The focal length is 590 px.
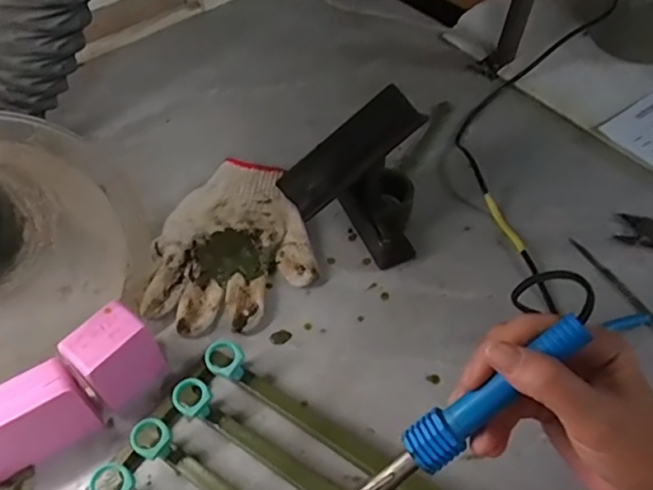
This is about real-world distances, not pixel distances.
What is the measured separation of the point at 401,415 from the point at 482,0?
642mm

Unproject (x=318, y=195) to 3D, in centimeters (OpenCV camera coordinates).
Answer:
(-0.7, -4.4, 53.1)

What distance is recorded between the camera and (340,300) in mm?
524

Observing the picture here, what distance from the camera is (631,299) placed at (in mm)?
522

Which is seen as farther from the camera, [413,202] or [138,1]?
[138,1]

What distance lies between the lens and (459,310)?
513 mm

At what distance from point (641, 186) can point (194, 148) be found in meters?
0.476

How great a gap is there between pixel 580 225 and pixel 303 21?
1.623 ft

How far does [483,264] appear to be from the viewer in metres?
0.543

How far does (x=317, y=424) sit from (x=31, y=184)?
0.292 m

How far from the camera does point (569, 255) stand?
0.570 meters

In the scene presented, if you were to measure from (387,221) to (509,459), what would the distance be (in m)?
0.222

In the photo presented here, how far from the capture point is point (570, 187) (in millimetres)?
591

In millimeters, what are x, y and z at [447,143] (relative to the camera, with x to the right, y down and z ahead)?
(136, -115, 664)

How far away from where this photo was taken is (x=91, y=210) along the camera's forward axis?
0.457m

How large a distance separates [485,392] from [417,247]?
0.267 meters

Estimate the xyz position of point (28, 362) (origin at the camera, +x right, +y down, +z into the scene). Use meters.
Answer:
(-0.237, 0.093, 0.468)

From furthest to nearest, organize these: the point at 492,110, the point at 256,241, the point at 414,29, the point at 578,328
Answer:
the point at 414,29 > the point at 492,110 > the point at 256,241 > the point at 578,328

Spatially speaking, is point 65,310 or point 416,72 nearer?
point 65,310

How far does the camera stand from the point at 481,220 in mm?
582

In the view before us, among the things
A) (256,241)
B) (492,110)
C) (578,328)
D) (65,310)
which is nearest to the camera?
(578,328)

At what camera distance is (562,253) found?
1.888 feet

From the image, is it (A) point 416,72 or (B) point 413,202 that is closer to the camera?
(B) point 413,202
